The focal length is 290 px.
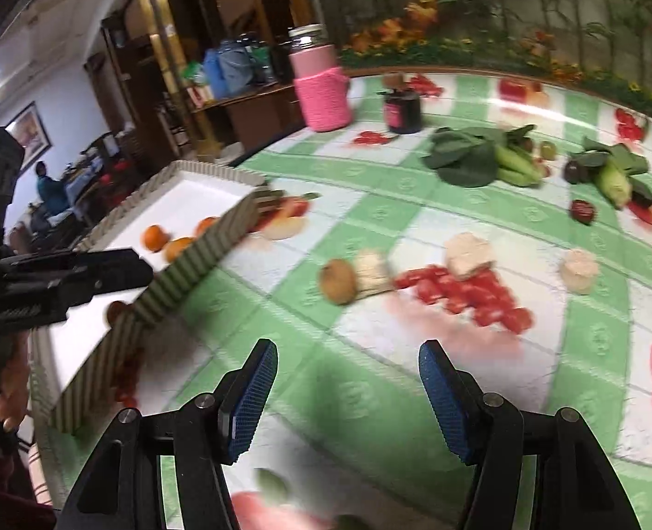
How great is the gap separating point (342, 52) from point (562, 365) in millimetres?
1482

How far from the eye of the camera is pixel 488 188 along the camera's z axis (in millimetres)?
234

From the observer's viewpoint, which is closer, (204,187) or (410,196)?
(410,196)

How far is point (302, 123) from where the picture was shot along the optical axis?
0.488 meters

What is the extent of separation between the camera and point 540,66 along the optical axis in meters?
0.643

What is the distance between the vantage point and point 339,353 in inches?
6.32

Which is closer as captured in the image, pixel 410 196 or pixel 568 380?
pixel 568 380

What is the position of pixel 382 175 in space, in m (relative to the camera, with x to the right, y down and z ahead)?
(0.059, -0.097, 0.290)

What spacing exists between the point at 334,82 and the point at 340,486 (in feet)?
1.547

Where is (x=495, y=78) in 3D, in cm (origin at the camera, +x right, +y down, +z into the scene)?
(26.9, -30.8, 32.7)

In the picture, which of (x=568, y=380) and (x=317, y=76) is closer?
(x=568, y=380)

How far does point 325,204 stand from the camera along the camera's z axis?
0.274 m

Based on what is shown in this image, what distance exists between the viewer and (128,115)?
2779 mm

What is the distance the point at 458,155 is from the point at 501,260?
0.129 metres

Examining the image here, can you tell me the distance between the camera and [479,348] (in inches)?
5.40

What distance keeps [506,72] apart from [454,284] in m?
1.140

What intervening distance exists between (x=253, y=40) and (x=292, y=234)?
1.711 metres

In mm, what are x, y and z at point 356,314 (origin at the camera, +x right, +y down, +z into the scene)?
(19, 31, 177)

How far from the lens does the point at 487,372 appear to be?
0.127 m

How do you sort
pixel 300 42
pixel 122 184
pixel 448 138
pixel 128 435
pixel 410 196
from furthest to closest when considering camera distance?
pixel 122 184, pixel 300 42, pixel 448 138, pixel 410 196, pixel 128 435

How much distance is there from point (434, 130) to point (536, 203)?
21.2cm

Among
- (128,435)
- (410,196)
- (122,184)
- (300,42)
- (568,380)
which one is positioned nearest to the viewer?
(128,435)

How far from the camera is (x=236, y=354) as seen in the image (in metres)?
0.176
